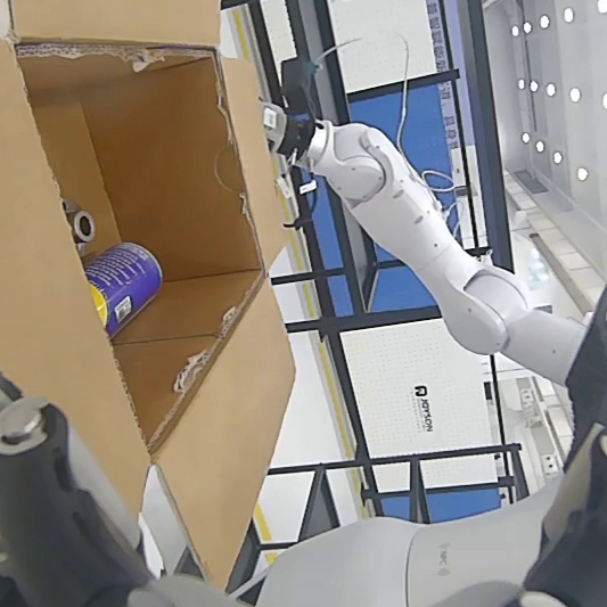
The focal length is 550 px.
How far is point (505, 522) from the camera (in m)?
0.568
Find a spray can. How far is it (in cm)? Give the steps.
Position in the image: (123, 278)
Edge pixels: (107, 250), (139, 310)
Span in pixels = √((139 - 107)² + (310 - 250)²) = 68 px
Physical span ≈ 5.9 cm
Distance from the camera = focal length · physical span / span in pixels = 550 · 5.9 / 68 = 47.7 cm
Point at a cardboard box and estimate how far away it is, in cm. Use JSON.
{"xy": [108, 98], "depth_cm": 53.1}
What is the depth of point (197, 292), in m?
0.539
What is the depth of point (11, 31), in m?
0.233
